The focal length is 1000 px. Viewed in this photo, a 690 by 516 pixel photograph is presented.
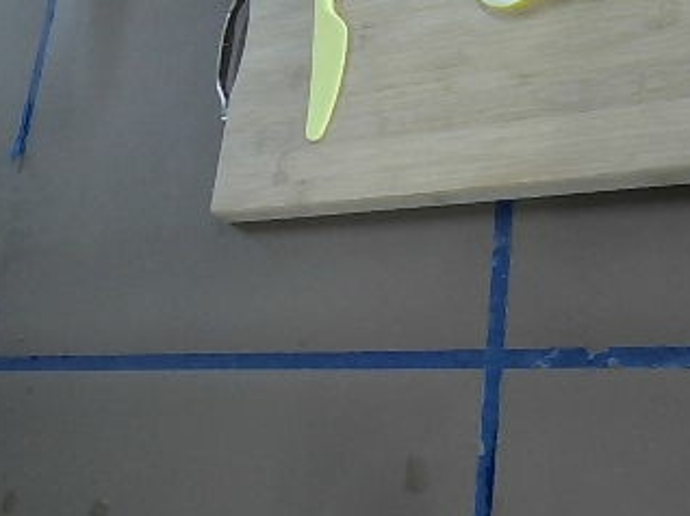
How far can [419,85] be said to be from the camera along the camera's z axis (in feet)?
1.800

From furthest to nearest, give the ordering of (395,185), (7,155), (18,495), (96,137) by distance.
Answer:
(7,155) > (96,137) > (18,495) > (395,185)

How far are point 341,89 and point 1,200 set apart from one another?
31.2cm

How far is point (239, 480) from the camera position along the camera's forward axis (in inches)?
21.84

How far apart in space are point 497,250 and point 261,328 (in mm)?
151

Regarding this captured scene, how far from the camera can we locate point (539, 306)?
48.5 centimetres

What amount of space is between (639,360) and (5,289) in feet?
1.515

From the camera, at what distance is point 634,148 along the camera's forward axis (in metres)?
0.465

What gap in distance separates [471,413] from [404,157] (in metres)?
0.143

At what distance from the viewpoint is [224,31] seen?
671 millimetres

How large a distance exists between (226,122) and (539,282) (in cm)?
23.5

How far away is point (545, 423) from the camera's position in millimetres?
464

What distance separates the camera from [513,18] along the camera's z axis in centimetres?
52.8

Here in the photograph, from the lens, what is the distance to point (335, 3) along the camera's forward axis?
1.968ft

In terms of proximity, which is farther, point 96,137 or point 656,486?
point 96,137

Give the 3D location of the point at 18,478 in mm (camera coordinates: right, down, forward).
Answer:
(-210, 142, 655)

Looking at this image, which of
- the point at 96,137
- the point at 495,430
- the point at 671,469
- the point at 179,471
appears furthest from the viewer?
the point at 96,137

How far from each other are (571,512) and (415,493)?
0.083 metres

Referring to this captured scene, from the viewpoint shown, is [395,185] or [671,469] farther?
[395,185]

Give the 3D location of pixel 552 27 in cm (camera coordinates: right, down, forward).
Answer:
(10.6, -11.8, 51.2)

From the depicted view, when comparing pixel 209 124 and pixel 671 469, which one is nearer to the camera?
pixel 671 469

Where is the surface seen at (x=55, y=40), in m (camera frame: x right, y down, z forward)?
(-0.217, -0.164, 0.780)

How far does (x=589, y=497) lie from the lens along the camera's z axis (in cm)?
44.2
